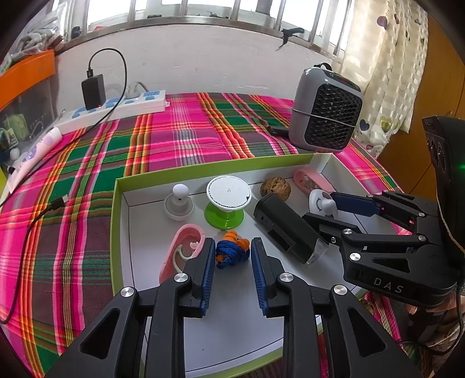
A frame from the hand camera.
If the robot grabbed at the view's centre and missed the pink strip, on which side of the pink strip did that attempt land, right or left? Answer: Left
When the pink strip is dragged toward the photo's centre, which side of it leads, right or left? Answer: Left
